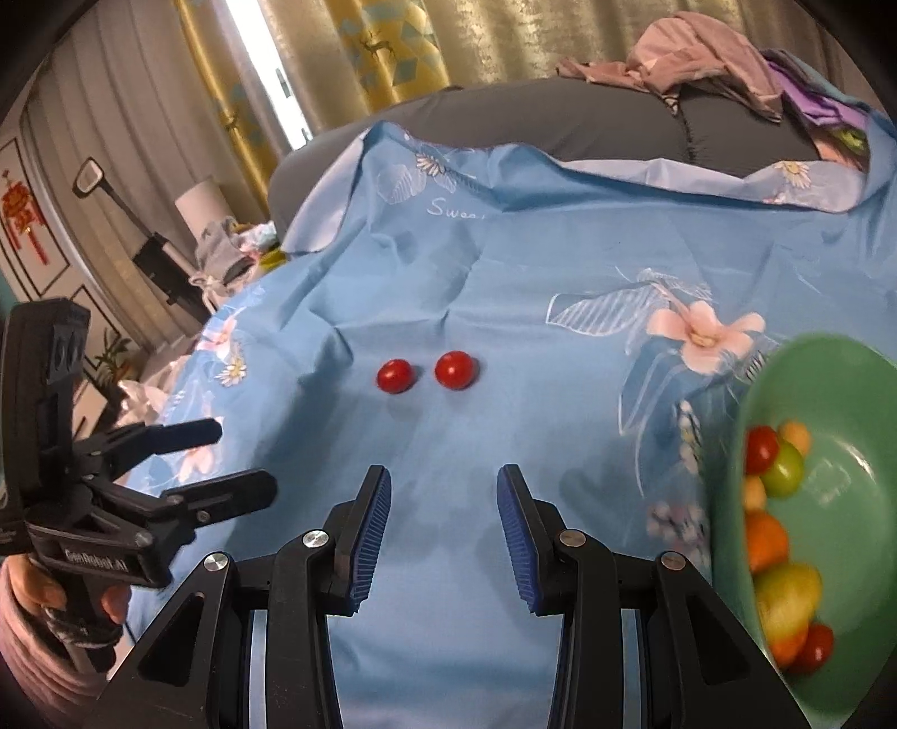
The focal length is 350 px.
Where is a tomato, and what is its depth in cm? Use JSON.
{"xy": [456, 368], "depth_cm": 25.1}
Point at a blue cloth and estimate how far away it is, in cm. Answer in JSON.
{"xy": [599, 299], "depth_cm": 23.9}
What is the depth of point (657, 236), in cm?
31.4
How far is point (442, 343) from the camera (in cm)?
28.4
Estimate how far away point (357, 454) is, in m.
0.248
